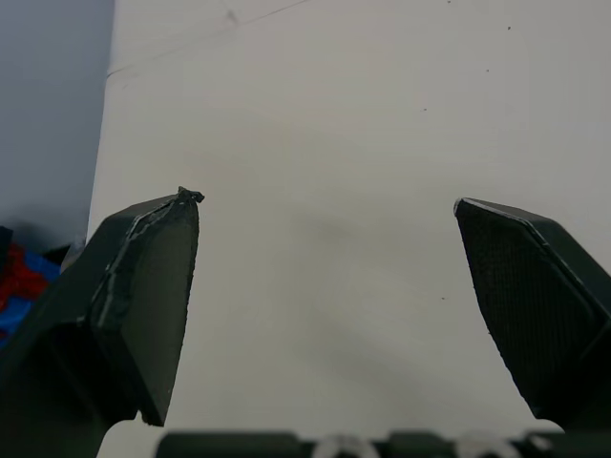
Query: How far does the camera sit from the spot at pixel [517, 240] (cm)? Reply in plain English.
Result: The distance between the lens and the spot at pixel [517, 240] is 7.3 centimeters.
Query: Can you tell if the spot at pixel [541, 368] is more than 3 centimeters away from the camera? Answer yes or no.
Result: yes
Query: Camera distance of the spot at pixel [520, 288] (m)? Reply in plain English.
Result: From the lens, the spot at pixel [520, 288] is about 0.072 meters away.
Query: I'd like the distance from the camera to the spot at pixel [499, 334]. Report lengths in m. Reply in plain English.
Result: Seen from the camera, the spot at pixel [499, 334] lies at a depth of 0.080 meters.
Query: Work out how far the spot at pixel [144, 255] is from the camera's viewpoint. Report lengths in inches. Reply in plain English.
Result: The spot at pixel [144, 255] has a depth from the camera of 2.5 inches.
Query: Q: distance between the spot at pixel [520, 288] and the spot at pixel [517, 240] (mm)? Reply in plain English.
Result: The real-world distance between the spot at pixel [520, 288] and the spot at pixel [517, 240] is approximately 9 millimeters.
